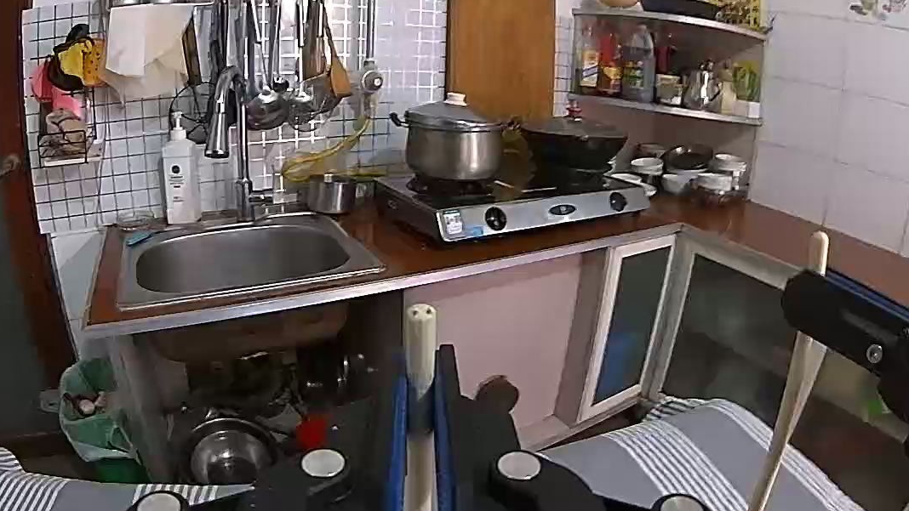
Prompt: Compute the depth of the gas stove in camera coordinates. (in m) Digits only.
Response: 1.21

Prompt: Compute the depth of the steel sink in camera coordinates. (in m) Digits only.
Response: 1.11

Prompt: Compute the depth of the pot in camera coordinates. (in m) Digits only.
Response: 1.21

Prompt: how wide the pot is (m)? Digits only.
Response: 0.23

